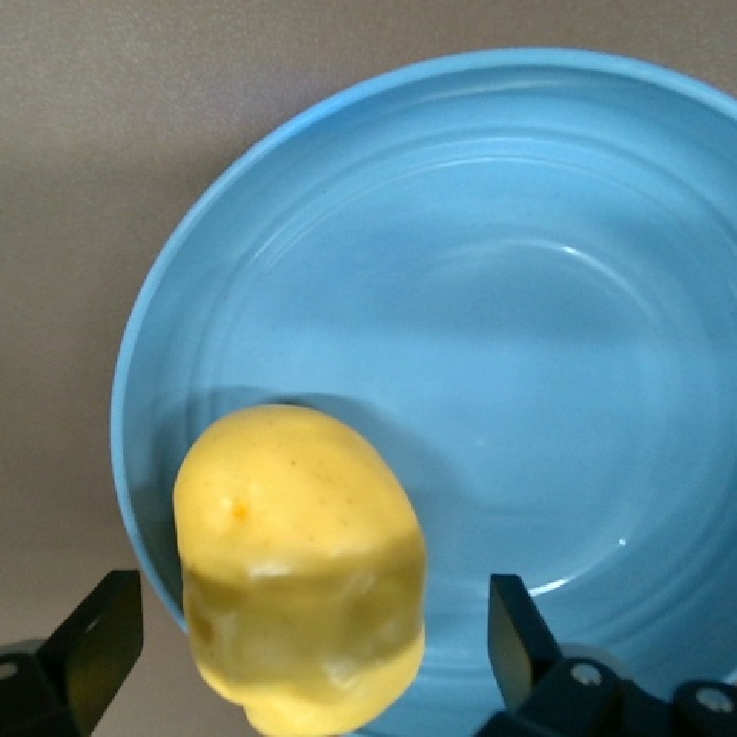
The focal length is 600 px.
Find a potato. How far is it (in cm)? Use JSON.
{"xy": [298, 565], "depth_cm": 13.3}
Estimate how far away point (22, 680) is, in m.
0.103
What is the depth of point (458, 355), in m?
0.164
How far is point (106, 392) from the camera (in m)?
0.173
